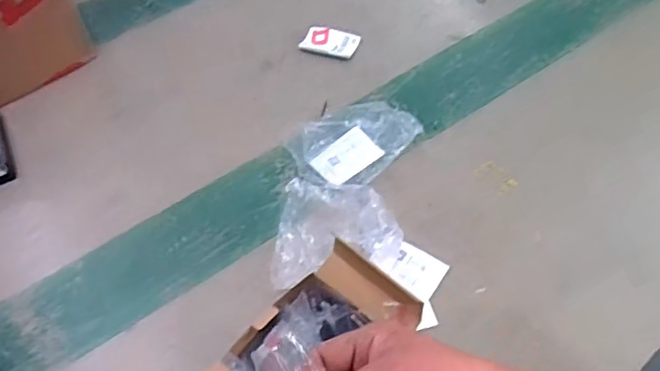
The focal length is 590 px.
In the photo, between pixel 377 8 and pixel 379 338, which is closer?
pixel 379 338

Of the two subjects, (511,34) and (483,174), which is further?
(511,34)

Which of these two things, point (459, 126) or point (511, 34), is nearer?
point (459, 126)

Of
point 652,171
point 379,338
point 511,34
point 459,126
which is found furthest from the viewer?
point 511,34

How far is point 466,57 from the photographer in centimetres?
109.6

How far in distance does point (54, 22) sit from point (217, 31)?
29.1cm

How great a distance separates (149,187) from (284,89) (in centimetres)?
29.9

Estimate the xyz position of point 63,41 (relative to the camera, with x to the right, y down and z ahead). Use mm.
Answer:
(-483, -261, 1074)

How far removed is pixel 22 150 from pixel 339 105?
55.4cm

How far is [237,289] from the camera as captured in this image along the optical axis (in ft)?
2.755

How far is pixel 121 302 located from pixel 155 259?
7.8 cm

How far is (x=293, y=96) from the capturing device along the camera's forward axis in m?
1.083

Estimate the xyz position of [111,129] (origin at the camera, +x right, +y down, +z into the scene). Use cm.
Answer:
(-39.1, -10.1, 106.0)

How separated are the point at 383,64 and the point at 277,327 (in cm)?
56.8

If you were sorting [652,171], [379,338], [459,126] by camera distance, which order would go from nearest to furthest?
1. [379,338]
2. [652,171]
3. [459,126]

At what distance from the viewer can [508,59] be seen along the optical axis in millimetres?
1081

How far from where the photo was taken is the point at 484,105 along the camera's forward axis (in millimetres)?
1029

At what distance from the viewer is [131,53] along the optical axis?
1.142 m

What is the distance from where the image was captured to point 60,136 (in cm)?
104.5

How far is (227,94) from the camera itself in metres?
1.097

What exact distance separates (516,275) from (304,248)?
0.304 metres

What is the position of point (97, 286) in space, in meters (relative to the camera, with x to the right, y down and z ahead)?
(-0.337, 0.147, 0.855)

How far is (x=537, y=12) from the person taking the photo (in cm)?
116.0
